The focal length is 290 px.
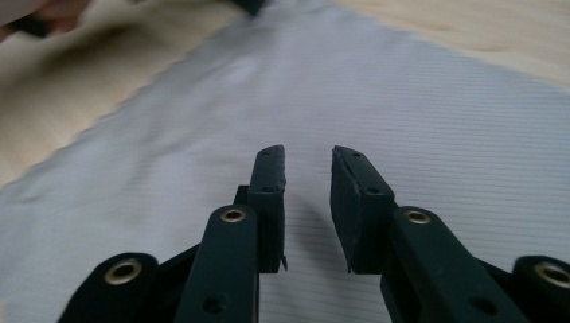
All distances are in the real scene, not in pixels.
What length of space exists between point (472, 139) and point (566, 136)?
43 mm

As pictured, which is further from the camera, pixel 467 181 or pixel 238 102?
pixel 238 102

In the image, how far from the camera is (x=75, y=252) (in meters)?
0.131

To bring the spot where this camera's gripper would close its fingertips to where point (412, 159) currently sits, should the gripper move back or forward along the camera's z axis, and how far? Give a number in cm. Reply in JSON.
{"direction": "forward", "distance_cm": 2.8}

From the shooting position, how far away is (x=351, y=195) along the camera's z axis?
8.0 centimetres

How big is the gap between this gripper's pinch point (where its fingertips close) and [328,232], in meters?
0.028

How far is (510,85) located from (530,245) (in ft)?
0.293

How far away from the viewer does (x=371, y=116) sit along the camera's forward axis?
0.156 metres

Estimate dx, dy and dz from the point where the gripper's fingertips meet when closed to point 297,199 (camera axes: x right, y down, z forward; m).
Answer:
(-0.003, 0.009, 0.023)

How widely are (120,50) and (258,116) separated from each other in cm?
12.2

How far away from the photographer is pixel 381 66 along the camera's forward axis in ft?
0.569

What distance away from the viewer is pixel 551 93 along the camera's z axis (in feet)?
0.501

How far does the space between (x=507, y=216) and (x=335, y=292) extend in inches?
3.16

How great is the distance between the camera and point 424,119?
15.2cm

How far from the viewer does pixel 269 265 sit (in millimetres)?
80

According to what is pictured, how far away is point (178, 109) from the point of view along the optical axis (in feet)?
0.562

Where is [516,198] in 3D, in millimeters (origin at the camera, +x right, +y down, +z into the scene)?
(102, 16, 126)

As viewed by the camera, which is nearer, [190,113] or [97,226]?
[97,226]

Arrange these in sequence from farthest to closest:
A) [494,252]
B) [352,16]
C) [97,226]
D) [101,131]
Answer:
[352,16] → [101,131] → [97,226] → [494,252]

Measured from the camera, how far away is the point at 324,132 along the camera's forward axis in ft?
0.503

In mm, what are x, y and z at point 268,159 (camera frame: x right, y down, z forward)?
(-5, -1, 94)

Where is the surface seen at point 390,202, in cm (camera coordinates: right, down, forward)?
(2.7, 1.0, 7.4)

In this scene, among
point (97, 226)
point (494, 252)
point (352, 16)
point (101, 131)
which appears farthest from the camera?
point (352, 16)

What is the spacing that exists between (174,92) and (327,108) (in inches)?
3.70

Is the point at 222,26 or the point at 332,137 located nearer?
the point at 332,137

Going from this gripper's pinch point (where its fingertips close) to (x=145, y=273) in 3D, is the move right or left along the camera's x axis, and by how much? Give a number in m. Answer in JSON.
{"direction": "left", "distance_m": 0.037}

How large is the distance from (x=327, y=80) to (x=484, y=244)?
4.46 inches
